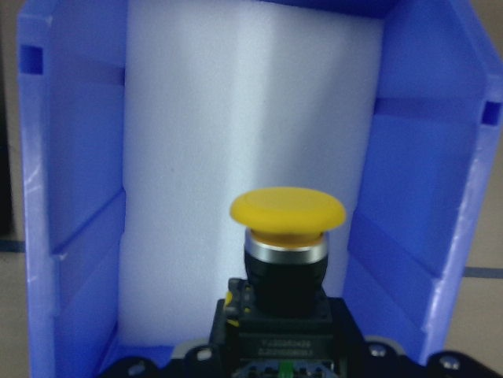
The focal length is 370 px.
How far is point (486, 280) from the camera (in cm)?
33.6
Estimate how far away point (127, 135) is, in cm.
26.4
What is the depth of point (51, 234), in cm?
16.3
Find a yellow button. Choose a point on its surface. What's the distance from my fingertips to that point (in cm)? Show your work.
Where the fingertips would meet: pixel (279, 320), depth ≈ 16.0 cm
Yellow button: pixel (284, 212), depth ≈ 13.5 cm
Ahead = object depth − fingertip depth = 13.5 − 16.0 = -2.5 cm
Right of the fingertips ≈ 0.0 cm
Down from the fingertips ≈ -4.9 cm
Straight-line distance = √(ahead² + right² + down²) = √((-2.5)² + 0.0² + (-4.9)²) = 5.5 cm
